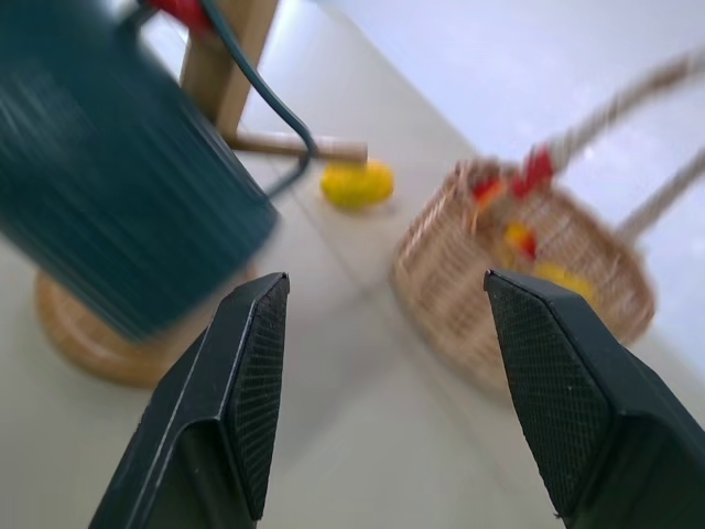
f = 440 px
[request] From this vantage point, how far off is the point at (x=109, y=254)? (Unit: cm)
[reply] about 13.9 centimeters
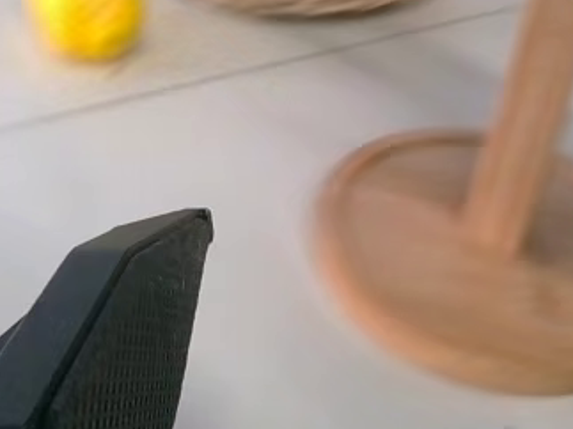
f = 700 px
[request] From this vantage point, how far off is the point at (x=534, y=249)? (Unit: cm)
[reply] about 23.3 centimeters
